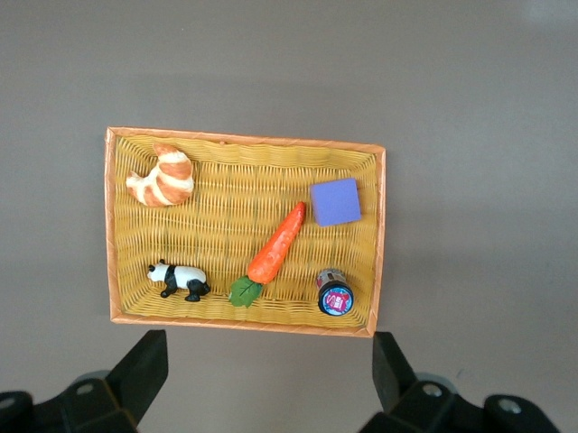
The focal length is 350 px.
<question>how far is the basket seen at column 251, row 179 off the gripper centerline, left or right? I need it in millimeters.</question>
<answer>54 millimeters left.</answer>
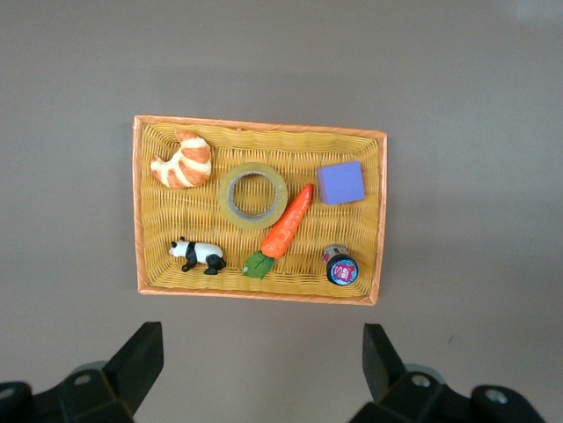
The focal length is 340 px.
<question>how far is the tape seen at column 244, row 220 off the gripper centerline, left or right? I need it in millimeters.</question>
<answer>54 millimeters left.</answer>
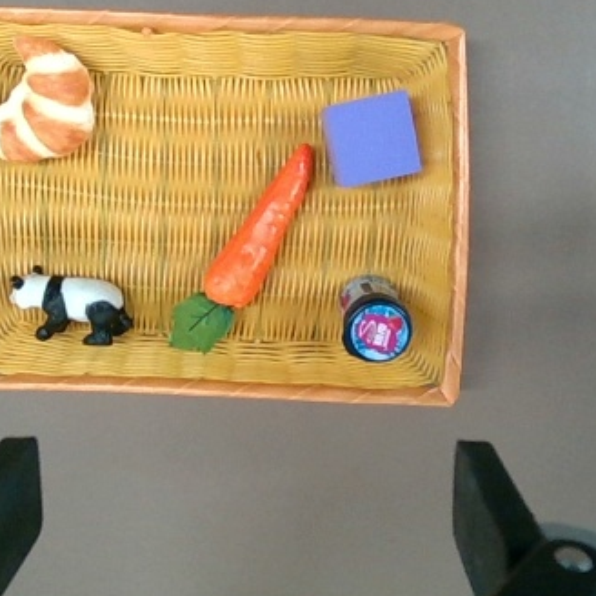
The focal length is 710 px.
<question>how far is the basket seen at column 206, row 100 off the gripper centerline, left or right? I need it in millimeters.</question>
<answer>59 millimeters left.</answer>
